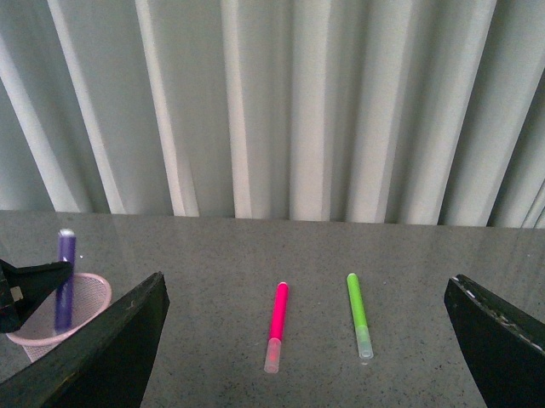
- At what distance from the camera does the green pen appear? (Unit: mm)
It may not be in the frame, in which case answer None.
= 425
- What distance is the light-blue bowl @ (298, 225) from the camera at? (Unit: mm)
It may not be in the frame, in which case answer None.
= None
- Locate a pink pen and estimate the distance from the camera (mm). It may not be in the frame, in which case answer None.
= (277, 326), 409 millimeters
